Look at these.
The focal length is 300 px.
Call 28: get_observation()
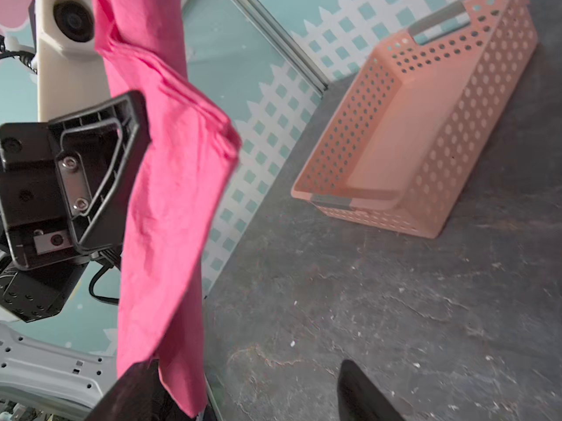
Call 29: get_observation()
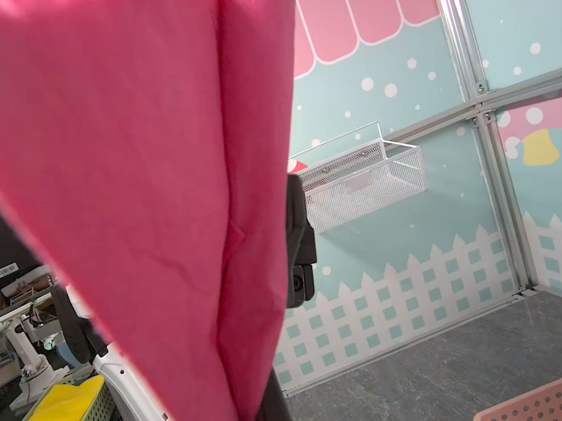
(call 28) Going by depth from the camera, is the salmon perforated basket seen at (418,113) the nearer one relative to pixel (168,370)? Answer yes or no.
No
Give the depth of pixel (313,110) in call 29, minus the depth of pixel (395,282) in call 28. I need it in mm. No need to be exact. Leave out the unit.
341
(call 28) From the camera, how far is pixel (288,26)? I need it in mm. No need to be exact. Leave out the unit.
782
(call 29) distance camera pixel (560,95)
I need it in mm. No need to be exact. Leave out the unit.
603
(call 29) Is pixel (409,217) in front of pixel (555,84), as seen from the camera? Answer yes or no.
No
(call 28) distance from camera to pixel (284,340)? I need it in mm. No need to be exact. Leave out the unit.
437
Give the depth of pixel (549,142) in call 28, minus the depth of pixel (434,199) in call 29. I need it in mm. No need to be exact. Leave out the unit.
-441
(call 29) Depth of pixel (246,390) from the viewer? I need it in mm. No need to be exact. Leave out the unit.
72
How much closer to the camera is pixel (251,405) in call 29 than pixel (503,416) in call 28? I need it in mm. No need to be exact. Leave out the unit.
167
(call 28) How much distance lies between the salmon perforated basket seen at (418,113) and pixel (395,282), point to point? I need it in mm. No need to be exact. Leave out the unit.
264
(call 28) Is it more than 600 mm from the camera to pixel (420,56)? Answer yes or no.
No
